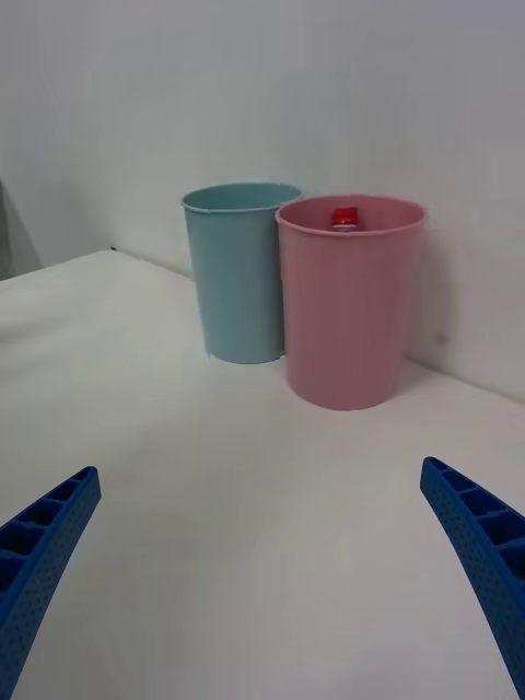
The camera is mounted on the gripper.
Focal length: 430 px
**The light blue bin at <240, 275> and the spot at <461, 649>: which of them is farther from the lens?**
light blue bin at <240, 275>

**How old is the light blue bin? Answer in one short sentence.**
I can't tell how old it is from a photo.

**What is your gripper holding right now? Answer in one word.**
Nothing

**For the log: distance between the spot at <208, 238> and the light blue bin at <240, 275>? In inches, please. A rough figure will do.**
2

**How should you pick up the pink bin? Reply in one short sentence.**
Grip it gently by the rim and keep it upright so that what's inside doesn't spill.

